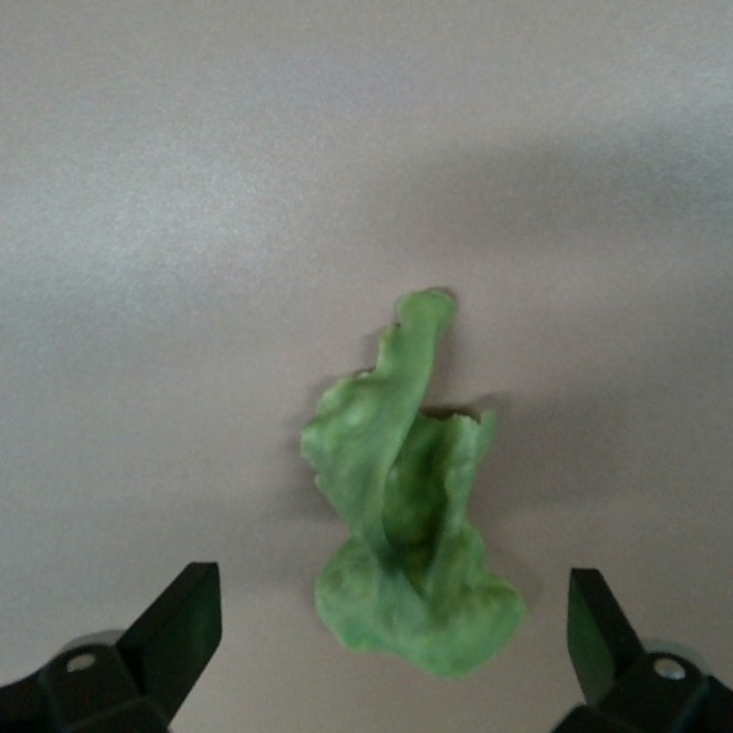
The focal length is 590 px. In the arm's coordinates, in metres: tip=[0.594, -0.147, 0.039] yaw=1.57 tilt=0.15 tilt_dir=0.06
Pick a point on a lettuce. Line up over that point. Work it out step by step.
Lettuce: at (405, 504)
Spot straight below the gripper: (398, 557)
Offset right in the image ≈ 0.002 m
Offset up in the image ≈ 0.016 m
Image right, in the arm's axes = (cos(yaw), sin(yaw)) = (cos(1.57), sin(1.57)) = (0.001, 1.000)
Image up, in the arm's axes = (-sin(yaw), cos(yaw)) = (-1.000, 0.001)
Move = offset right × image right + offset up × image up = 0.002 × (0.001, 1.000) + 0.016 × (-1.000, 0.001) = (-0.016, 0.002) m
New position = tip + move = (0.594, -0.147) + (-0.016, 0.002) = (0.578, -0.145) m
Distance to move = √((-0.016)² + 0.002²) = 0.016 m
Lined up before moving (within 0.02 m)? 0.016 < 0.02, so yes
